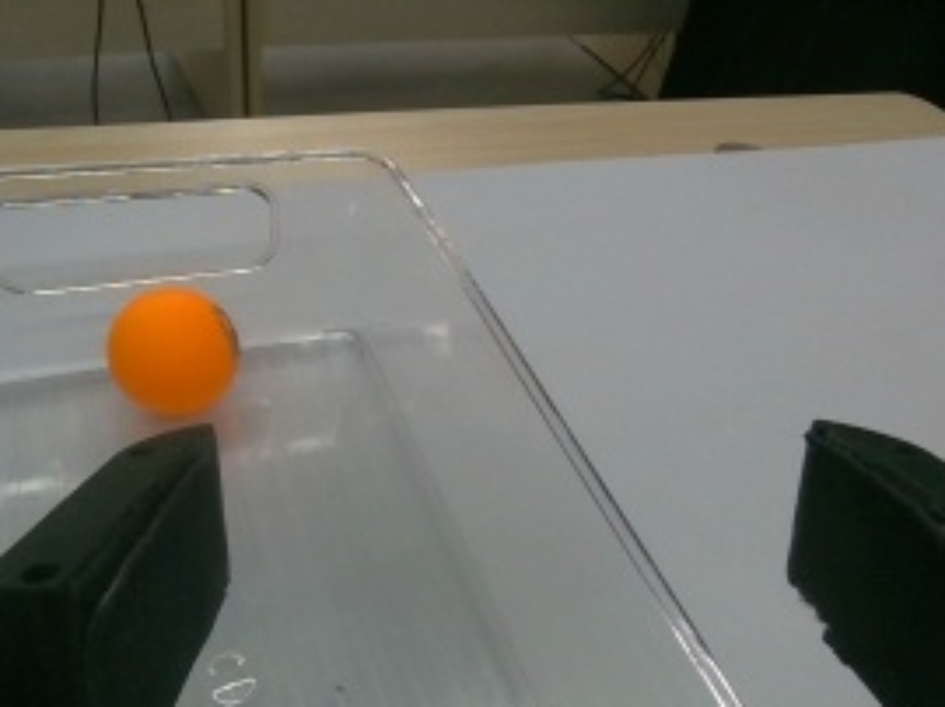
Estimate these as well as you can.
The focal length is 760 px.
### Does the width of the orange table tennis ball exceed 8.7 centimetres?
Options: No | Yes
No

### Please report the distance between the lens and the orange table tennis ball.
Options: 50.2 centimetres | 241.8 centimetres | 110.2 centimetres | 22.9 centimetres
22.9 centimetres

